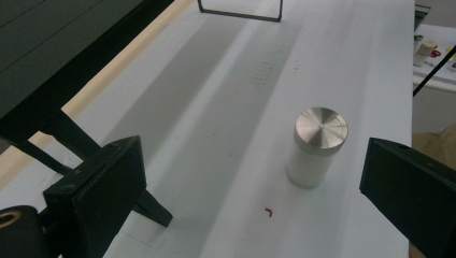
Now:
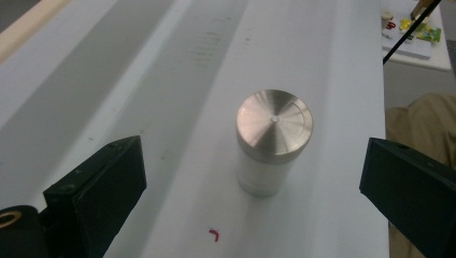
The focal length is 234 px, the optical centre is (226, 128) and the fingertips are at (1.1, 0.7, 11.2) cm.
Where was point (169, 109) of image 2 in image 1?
[234, 119]
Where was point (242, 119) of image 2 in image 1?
[300, 122]
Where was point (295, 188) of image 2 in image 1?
[332, 184]
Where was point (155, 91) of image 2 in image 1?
[222, 106]
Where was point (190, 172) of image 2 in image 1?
[251, 166]
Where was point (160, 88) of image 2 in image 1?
[226, 104]
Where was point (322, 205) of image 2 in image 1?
[352, 199]
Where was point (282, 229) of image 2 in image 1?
[321, 213]
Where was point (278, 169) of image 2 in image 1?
[321, 161]
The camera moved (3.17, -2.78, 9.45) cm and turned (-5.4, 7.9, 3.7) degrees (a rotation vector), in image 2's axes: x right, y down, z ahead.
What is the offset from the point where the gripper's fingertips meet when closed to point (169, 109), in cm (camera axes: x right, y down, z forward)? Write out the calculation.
In image 1: (234, 119)
Lens distortion: small
Without the rotation = (234, 119) rotated by (5.4, -7.9, -3.7) degrees = (200, 97)
Shift in x = 200 - 169 = 31 px
Pixels from centre = 200 - 226 = -26 px
Depth = (focal length × move right - pixels from centre × move ahead) / shift = (234 × 3.17 - (-26) × 9.45) / 31 = (741.78 - (-245.7)) / 31 = 987.48 / 31 = 31.9 cm
Right of the camera ≈ -7.9 cm
Down from the camera ≈ -2.7 cm
Offset = (right, down, depth) - fingertips = (-7.9, -2.7, 31.9) - (1.1, 0.7, 11.2) = (-9.0, -3.4, 20.7) cm
Between the fingers? no
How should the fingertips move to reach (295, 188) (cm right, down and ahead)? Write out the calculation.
In image 1: (332, 184)
Lens distortion: small
Without the rotation = (332, 184) rotated by (5.4, -7.9, -3.7) degrees = (296, 153)
Shift in y = 153 - 188 = -35 px
Pixels from centre = 153 - 128 = 25 px
Depth = (focal length × move down - pixels from centre × move ahead) / shift = (234 × (-2.78) - 25 × 9.45) / (-35) = (-650.52 - 236.25) / (-35) = -886.77 / (-35) = 25.3 cm
Right of the camera = (x - centre x) × depth / focal length = (295 - 226) × 25.3 / 234 = 7.5 cm
Down from the camera = (y - centre y) × depth / focal length = (188 - 128) × 25.3 / 234 = 6.5 cm
Offset = (right, down, depth) - fingertips = (7.5, 6.5, 25.3) - (1.1, 0.7, 11.2) = (6.4, 5.8, 14.1) cm
Between the fingers? no
